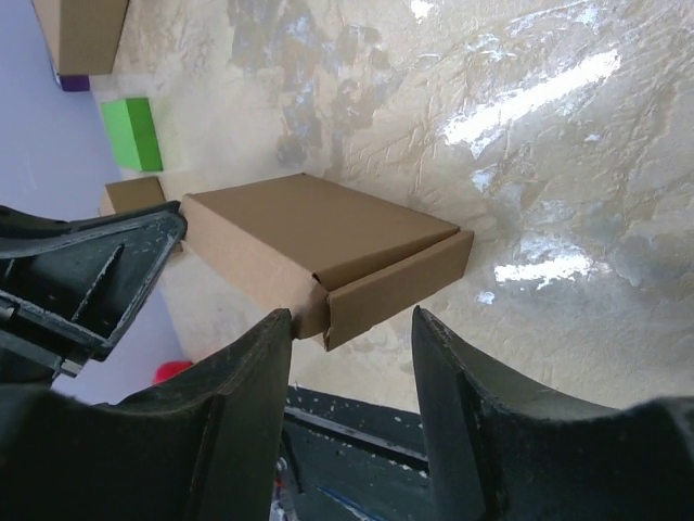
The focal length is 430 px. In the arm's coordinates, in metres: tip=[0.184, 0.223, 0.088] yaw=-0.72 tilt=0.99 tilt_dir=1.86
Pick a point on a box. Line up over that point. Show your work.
Box: pixel (329, 252)
Where the gripper would land: (353, 317)
Error right in the image ≈ -0.024 m
Error up in the image ≈ 0.015 m
Image right, in the arm's axes = (cos(yaw), sin(yaw)) = (cos(-0.72), sin(-0.72)) = (0.752, -0.659)
Image up, in the arm's axes = (-sin(yaw), cos(yaw)) = (0.659, 0.752)
Move = error right × image right + error up × image up = -0.024 × (0.752, -0.659) + 0.015 × (0.659, 0.752) = (-0.008, 0.027) m
New position = tip + move = (0.184, 0.223) + (-0.008, 0.027) = (0.176, 0.250) m
Length of the move = √((-0.008)² + 0.027²) = 0.028 m
Lined up already (within 0.02 m)? 0.028 ≥ 0.02, so no
